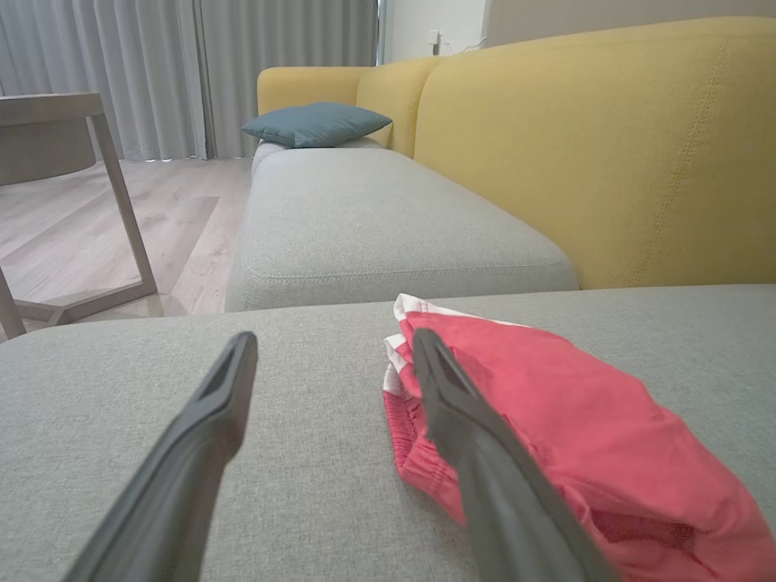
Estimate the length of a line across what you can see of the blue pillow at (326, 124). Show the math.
Real span ≈ 65.6 cm
Endpoints: (242, 127), (391, 123)
Apparent span = √((391 - 242)² + (127 - 123)²) = 149 px
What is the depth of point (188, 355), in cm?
33.9
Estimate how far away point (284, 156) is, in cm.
132.2
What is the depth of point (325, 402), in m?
0.28
